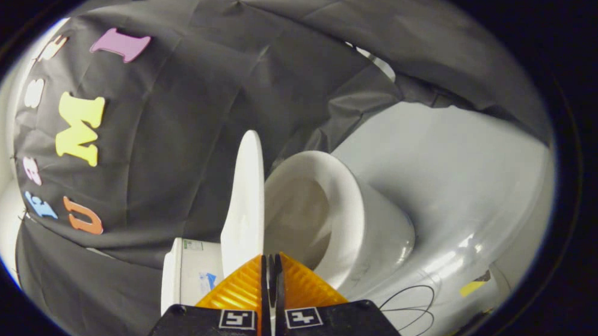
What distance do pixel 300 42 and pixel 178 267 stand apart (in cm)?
96.3

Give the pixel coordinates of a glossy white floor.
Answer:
(456, 183)

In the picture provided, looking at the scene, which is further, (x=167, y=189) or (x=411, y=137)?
(x=167, y=189)

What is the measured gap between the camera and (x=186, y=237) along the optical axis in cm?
103.4

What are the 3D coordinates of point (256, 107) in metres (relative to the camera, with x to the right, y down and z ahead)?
(-0.190, -0.331, 0.858)

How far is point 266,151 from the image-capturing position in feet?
3.31

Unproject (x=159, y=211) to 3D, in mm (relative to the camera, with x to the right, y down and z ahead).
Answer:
(-785, 277, 869)

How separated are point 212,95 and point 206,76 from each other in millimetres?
110

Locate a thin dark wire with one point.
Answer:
(411, 308)

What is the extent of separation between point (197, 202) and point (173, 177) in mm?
228

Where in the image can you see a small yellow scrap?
(473, 287)

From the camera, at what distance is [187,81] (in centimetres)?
64.9

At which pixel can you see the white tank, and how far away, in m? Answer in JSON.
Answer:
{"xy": [192, 273], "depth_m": 0.379}

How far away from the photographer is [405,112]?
27.67 inches

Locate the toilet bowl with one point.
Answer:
(361, 225)

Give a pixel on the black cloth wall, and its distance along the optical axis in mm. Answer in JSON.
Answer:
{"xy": [192, 93], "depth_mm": 689}

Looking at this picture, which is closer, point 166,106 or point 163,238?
point 166,106

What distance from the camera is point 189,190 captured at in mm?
907

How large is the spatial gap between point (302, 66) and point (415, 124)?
53.1 centimetres

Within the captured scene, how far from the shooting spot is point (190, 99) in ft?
2.29

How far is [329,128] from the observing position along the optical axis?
3.348 feet

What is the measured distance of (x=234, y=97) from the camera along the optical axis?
79.0cm

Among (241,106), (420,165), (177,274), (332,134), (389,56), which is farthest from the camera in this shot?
(332,134)
